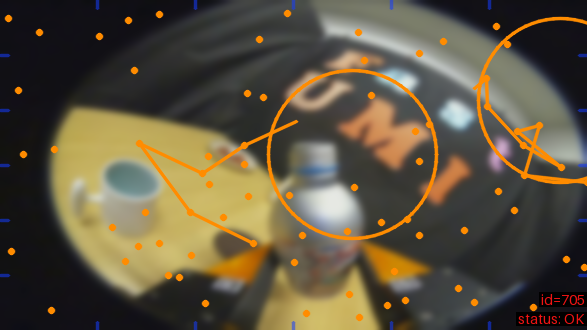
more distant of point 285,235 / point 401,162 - point 401,162
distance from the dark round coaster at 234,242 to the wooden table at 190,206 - 4.2 inches
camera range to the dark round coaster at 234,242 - 11.1 inches
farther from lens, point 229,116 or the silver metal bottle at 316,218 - point 229,116
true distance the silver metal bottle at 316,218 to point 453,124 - 36.9 inches
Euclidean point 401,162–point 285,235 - 30.0 inches
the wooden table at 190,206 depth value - 11.2 inches
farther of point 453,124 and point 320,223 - point 453,124
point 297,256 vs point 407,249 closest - point 297,256
